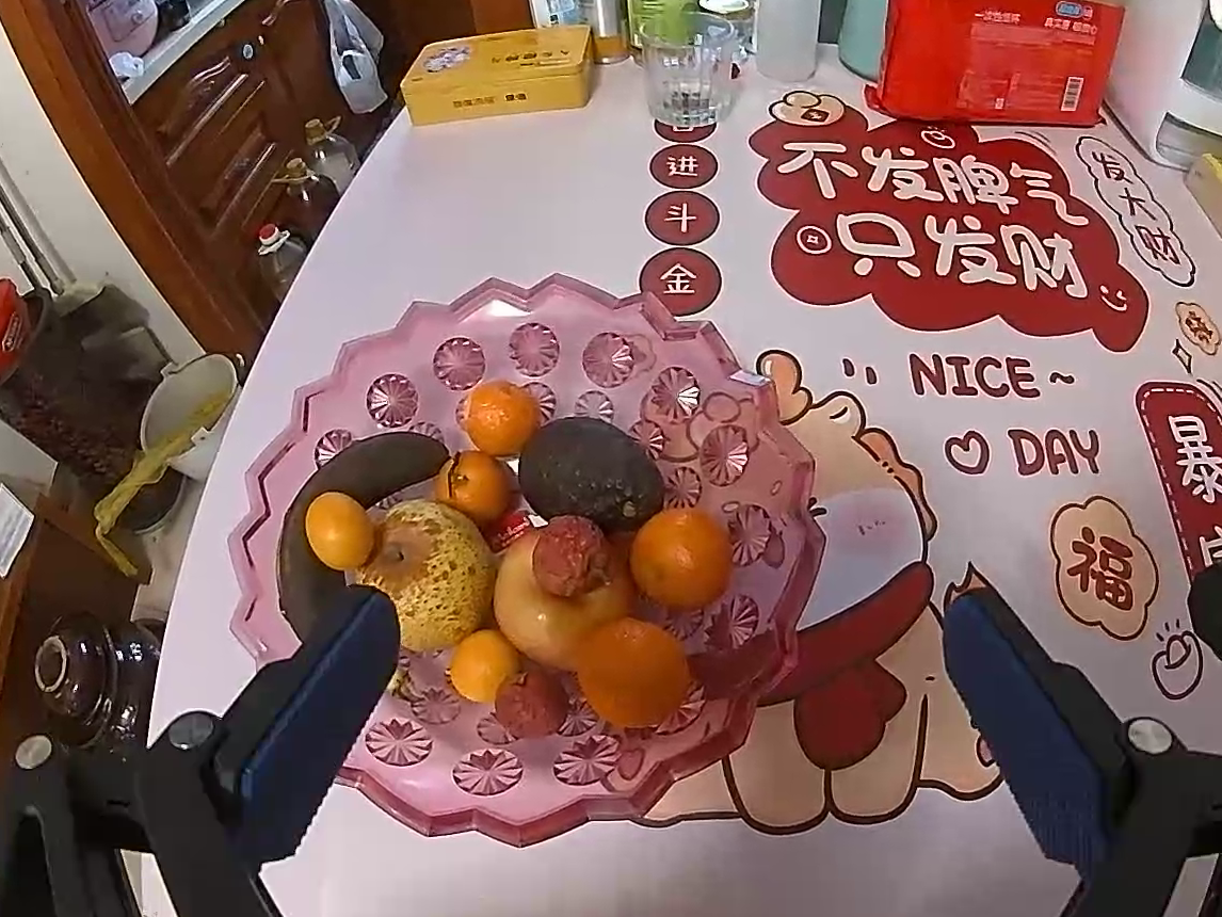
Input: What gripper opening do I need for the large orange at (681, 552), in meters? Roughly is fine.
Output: ~0.04 m
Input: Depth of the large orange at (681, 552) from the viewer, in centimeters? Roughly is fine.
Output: ~27 cm
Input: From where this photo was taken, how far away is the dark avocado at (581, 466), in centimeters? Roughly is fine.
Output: ~29 cm
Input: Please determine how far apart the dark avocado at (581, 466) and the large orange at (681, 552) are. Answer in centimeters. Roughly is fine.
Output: ~6 cm
